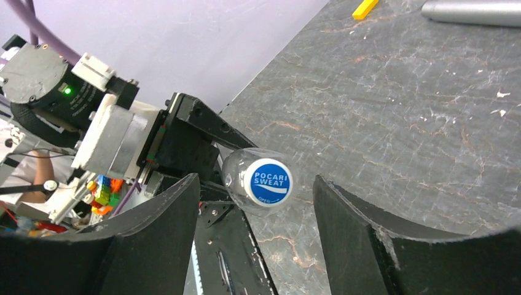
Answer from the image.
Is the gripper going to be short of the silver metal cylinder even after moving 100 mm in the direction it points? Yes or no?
yes
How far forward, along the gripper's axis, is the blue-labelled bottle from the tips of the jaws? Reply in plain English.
Around 9 mm to go.
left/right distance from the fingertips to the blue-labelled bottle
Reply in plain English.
Should be 2 mm to the right.
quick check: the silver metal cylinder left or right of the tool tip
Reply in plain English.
Going by the photo, right.
